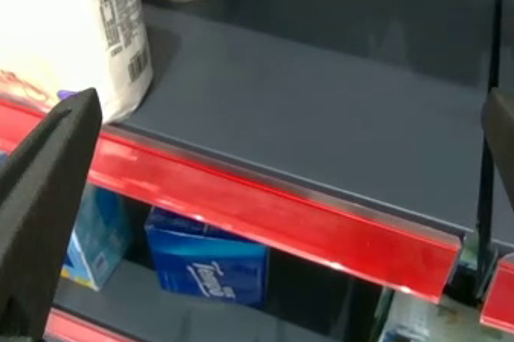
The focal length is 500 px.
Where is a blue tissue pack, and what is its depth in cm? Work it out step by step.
Location: (212, 263)
Opposite edges: (150, 244), (264, 285)
Size in pixels = sqrt((264 - 150)**2 + (285 - 244)**2) = 121 px
True size ~ 14.0 cm
Distance = focal length * true size / size in pixels = 500 * 14.0 / 121 = 57.9 cm
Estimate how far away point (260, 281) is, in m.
0.57
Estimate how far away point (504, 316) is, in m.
0.27
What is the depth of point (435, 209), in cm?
28.4
